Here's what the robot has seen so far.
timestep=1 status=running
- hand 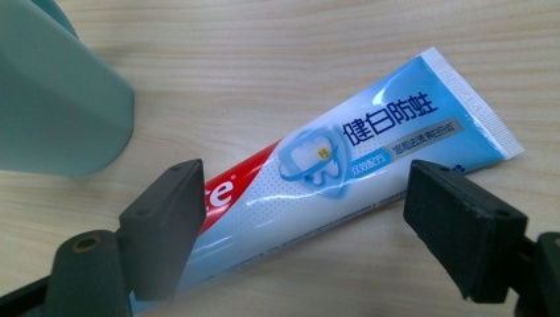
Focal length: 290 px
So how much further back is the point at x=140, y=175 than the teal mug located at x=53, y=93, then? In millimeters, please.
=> 40
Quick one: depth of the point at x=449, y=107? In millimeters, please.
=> 119
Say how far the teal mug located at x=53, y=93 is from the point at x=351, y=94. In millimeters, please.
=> 137
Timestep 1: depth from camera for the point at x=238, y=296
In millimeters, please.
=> 134
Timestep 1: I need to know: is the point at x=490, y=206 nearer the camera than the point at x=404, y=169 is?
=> Yes.
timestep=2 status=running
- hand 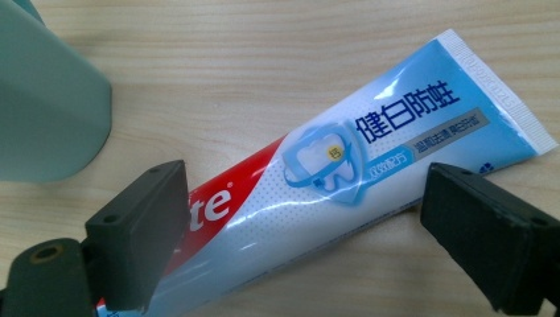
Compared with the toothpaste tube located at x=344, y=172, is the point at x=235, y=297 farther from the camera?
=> Yes.
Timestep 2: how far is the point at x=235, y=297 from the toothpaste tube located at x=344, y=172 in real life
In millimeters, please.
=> 71
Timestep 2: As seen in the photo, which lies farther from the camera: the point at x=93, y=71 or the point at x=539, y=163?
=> point at x=93, y=71
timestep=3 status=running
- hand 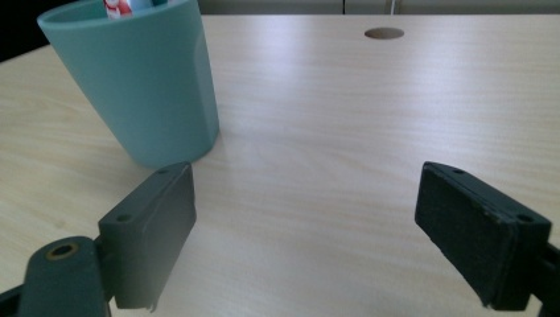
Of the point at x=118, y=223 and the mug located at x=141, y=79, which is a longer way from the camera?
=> mug located at x=141, y=79
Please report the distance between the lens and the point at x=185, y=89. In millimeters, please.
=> 179
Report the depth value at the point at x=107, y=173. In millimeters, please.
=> 208
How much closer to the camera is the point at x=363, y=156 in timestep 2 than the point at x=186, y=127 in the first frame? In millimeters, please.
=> 66
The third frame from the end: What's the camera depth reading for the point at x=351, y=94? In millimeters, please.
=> 145
